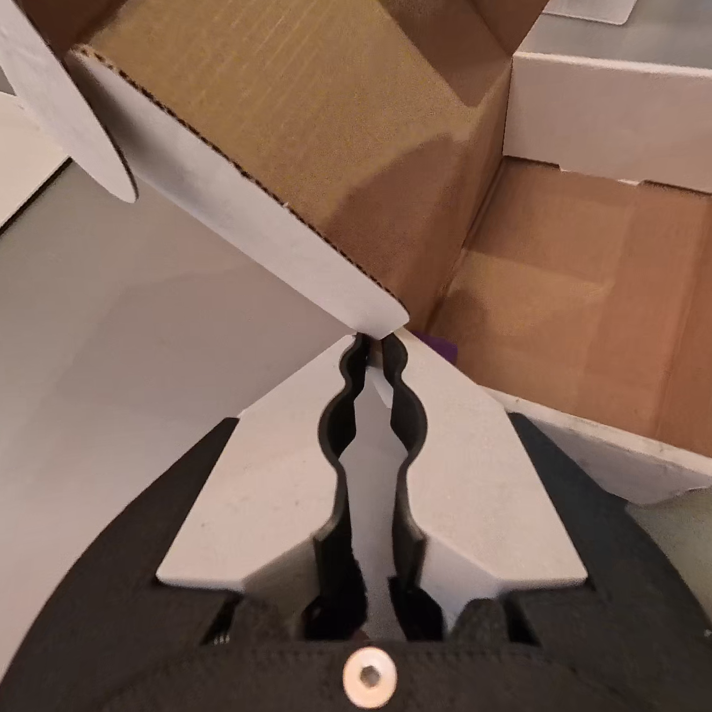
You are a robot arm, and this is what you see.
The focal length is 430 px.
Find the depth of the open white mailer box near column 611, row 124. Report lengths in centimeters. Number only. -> 19.2
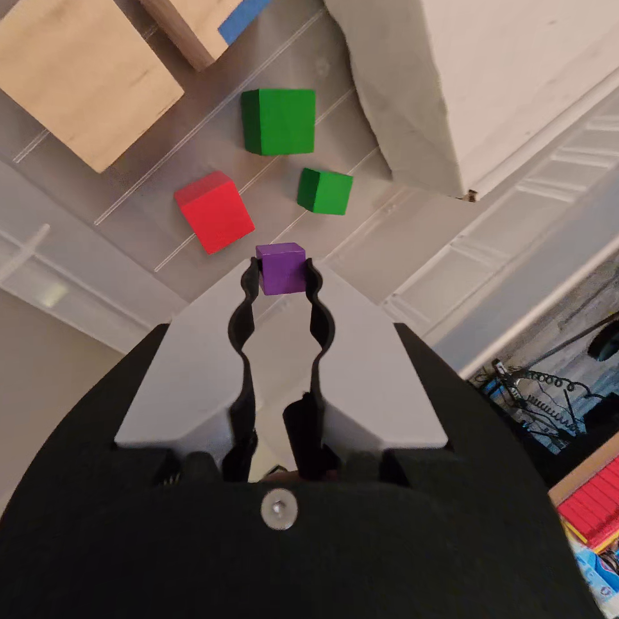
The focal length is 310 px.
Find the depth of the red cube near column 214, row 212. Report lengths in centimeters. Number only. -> 13.2
